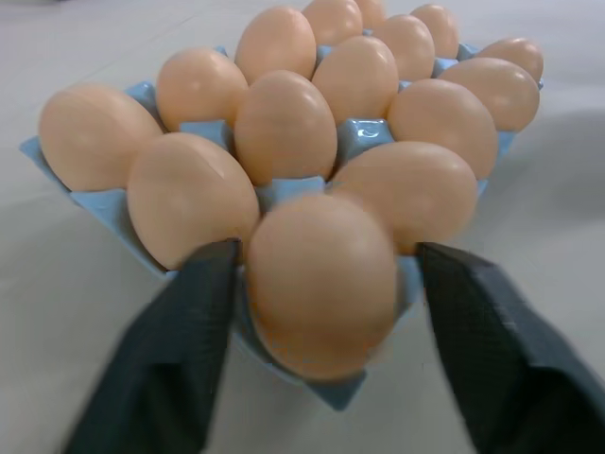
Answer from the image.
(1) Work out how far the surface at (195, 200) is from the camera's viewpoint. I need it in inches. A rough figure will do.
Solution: 4 in.
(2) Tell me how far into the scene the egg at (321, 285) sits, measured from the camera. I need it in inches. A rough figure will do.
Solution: 3 in.
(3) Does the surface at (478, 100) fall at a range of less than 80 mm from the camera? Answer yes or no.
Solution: No.
